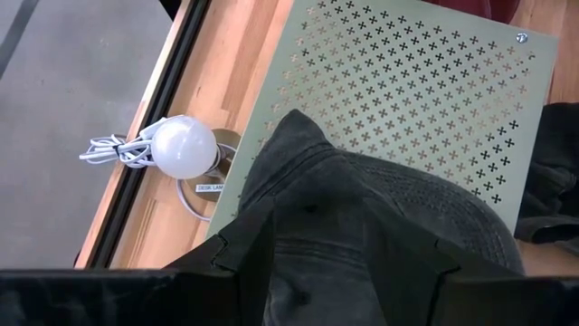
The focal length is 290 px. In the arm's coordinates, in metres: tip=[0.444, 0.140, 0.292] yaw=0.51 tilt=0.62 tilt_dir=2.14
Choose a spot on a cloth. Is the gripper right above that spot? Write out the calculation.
Cloth: pixel (316, 244)
Going straight down, the gripper lands at: (313, 229)
Error right in the picture ≈ 0.002 m
Error up in the picture ≈ -0.009 m
Picture right, in the arm's axes = (cos(yaw), sin(yaw)) = (cos(0.51), sin(0.51)) = (0.873, 0.488)
Picture up, in the arm's axes = (-sin(yaw), cos(yaw)) = (-0.488, 0.873)
Move = error right × picture right + error up × picture up = 0.002 × (0.873, 0.488) + (-0.009) × (-0.488, 0.873) = (0.006, -0.007) m
Goal = tip + move = (0.444, 0.140) + (0.006, -0.007) = (0.450, 0.133) m
Length of the move = √(0.006² + (-0.007)²) = 0.009 m
Lined up (within 0.02 m)? 0.009 < 0.02, so yes
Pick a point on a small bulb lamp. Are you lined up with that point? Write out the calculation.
Small bulb lamp: pixel (184, 148)
Going straight down, the gripper lands at: (313, 229)
Error right in the picture ≈ -0.110 m
Error up in the picture ≈ 0.073 m
Picture right, in the arm's axes = (cos(yaw), sin(yaw)) = (cos(0.51), sin(0.51)) = (0.873, 0.488)
Picture up, in the arm's axes = (-sin(yaw), cos(yaw)) = (-0.488, 0.873)
Move = error right × picture right + error up × picture up = -0.110 × (0.873, 0.488) + 0.073 × (-0.488, 0.873) = (-0.132, 0.010) m
Goal = tip + move = (0.444, 0.140) + (-0.132, 0.010) = (0.312, 0.150) m
Length of the move = √((-0.132)² + 0.010²) = 0.132 m
Lined up (within 0.02 m)? 0.132 ≥ 0.02, so no
